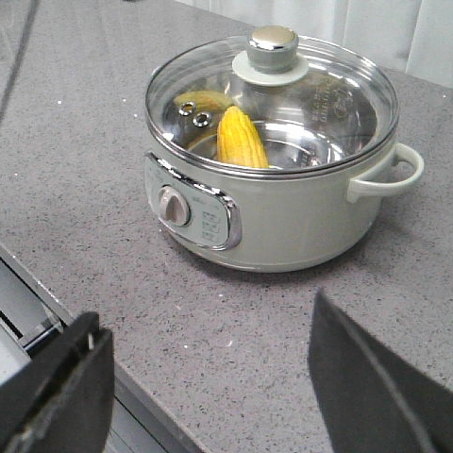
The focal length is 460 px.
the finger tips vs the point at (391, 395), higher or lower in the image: higher
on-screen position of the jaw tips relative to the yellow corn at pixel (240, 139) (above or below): below
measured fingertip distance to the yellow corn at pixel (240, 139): 37.2 centimetres
